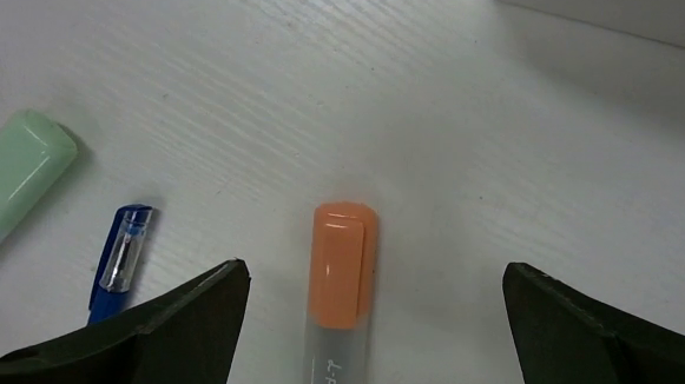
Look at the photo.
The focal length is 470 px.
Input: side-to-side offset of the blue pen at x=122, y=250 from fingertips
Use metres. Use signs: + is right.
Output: -0.095
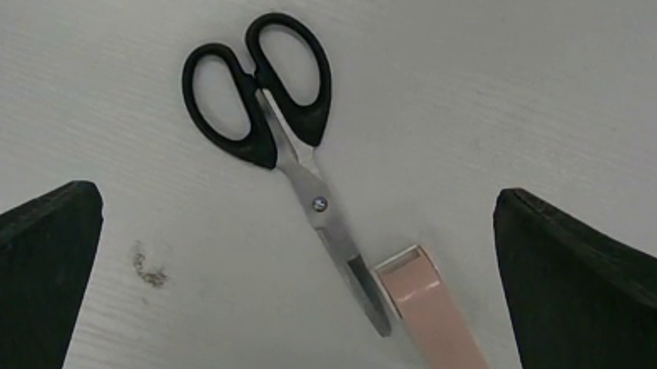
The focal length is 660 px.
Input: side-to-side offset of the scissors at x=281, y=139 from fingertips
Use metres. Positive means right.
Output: -0.011
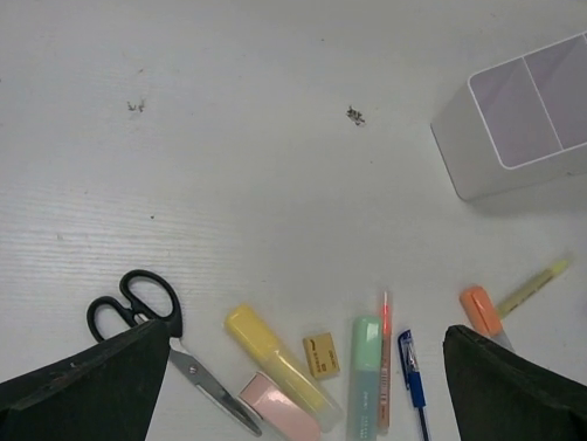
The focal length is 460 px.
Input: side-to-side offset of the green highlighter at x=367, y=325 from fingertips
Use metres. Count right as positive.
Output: +0.044
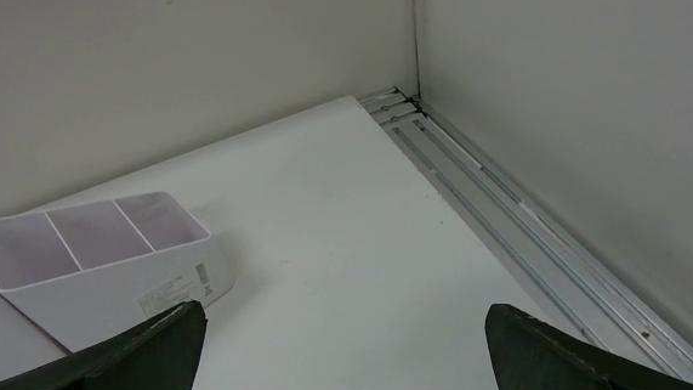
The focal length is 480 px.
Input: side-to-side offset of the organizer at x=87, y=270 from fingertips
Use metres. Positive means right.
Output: -0.185
